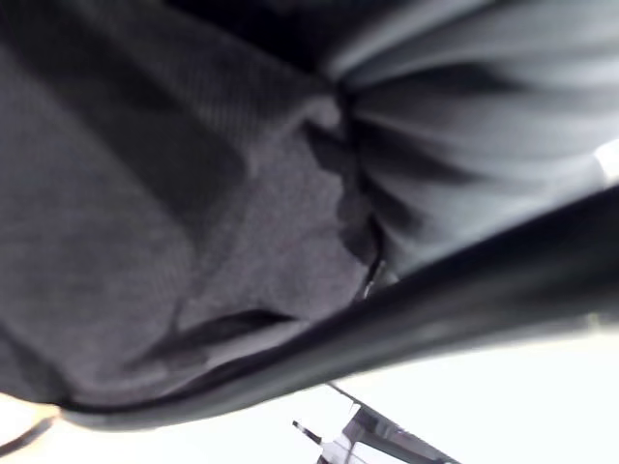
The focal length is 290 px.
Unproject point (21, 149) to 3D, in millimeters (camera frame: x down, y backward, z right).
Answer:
(-28, -89, -91)

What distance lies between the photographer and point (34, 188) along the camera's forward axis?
9.4cm

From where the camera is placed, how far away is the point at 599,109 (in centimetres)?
7.3

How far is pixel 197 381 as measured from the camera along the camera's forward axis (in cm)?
12.9

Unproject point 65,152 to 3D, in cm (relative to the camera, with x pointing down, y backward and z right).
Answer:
(-2.8, -9.2, -7.9)

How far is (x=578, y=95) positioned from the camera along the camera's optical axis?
71 mm

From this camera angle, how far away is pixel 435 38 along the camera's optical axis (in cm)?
7.4

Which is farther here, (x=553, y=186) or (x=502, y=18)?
(x=553, y=186)

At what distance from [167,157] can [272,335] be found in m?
0.076

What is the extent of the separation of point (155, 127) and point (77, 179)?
0.104ft

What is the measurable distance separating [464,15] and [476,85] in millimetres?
16

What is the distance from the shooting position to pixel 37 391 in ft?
0.404

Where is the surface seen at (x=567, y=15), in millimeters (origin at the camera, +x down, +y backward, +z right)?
(-48, -61, 53)

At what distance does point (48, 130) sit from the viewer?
3.50 inches

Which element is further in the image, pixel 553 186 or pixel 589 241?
pixel 553 186

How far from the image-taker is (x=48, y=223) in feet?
0.324

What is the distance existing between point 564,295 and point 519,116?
1.87 inches

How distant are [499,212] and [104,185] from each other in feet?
0.436

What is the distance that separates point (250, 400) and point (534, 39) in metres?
0.143

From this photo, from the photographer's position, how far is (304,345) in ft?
0.341
